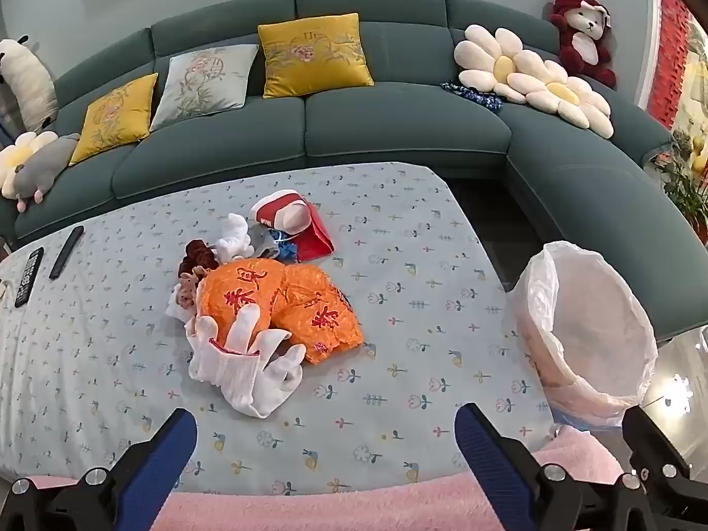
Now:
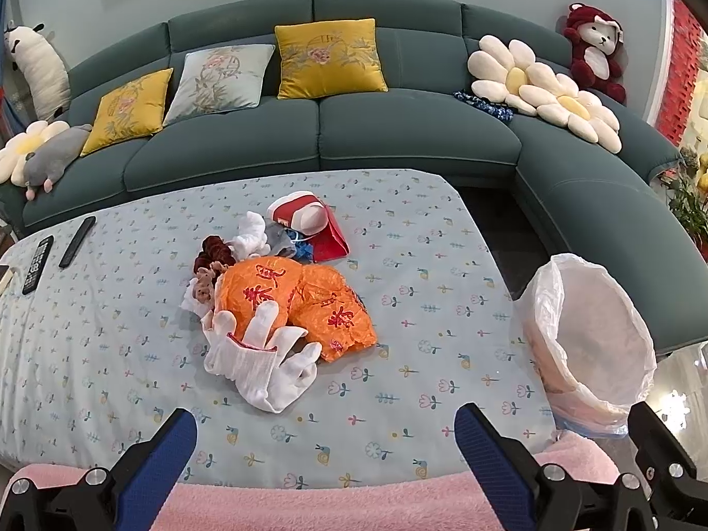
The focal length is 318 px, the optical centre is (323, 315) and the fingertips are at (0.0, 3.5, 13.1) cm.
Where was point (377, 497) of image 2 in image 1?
[365, 503]
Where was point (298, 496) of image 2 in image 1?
[285, 503]
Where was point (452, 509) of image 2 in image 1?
[442, 515]
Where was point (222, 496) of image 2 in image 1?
[210, 504]
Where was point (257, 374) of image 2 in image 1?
[241, 380]
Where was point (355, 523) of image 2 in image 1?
[341, 530]
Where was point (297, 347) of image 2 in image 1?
[280, 350]
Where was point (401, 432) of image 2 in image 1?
[391, 434]
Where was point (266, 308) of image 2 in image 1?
[247, 312]
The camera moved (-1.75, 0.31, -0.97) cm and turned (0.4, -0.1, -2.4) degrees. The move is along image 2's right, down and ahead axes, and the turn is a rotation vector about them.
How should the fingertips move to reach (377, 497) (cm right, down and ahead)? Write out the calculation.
Same point in image 1: (365, 503)
Lens distortion: too large to triangulate
Depth ~ 24.0 cm
Right of the camera ~ 4.7 cm
Down from the camera ~ 15.8 cm
Offset = (right, down, depth) - fingertips = (4.7, 15.8, 24.0) - (0.0, 3.5, 13.1) = (4.7, 12.3, 10.9) cm
Is that point where the fingertips would close? no
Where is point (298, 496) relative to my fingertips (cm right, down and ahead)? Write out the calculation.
Same point in image 1: (285, 503)
Lens distortion: too large to triangulate
Depth ~ 24.9 cm
Right of the camera ~ -2.2 cm
Down from the camera ~ 16.1 cm
Offset = (right, down, depth) - fingertips = (-2.2, 16.1, 24.9) - (0.0, 3.5, 13.1) = (-2.2, 12.6, 11.8) cm
Is that point where the fingertips would close? no
